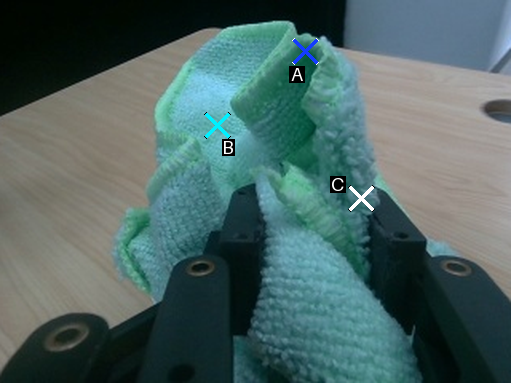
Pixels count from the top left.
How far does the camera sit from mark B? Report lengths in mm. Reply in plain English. In this image, the depth of mark B is roughly 149 mm.
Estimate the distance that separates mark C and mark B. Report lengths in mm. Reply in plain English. The actual distance between mark C and mark B is close to 81 mm.
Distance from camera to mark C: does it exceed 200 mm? nope
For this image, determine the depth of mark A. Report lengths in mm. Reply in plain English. Mark A sits 92 mm from the camera.
